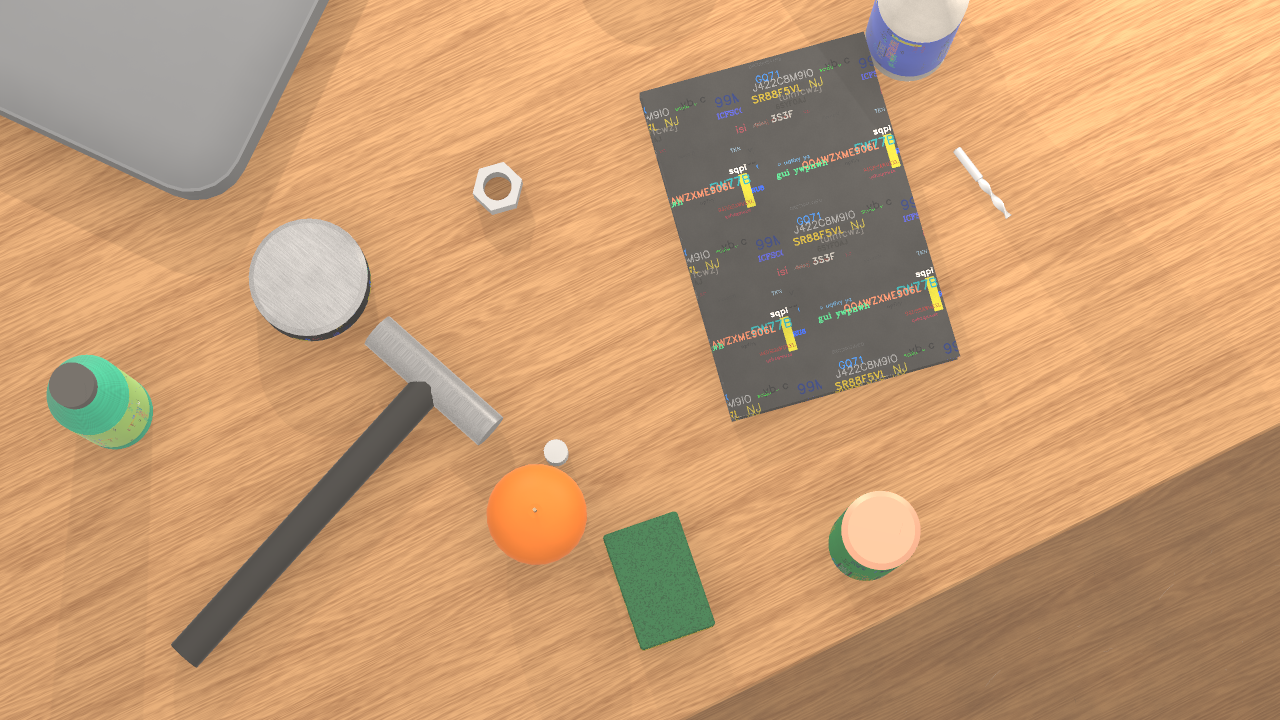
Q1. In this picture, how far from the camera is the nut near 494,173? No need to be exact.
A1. Approximately 196cm.

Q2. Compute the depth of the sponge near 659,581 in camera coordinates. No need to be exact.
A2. Approximately 191cm.

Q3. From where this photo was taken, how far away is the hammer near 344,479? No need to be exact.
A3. 192cm or so.

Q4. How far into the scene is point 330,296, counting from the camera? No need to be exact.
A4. 193cm, roughly.

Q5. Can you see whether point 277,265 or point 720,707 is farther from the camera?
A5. Point 720,707 is further away.

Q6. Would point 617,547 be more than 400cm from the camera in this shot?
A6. no

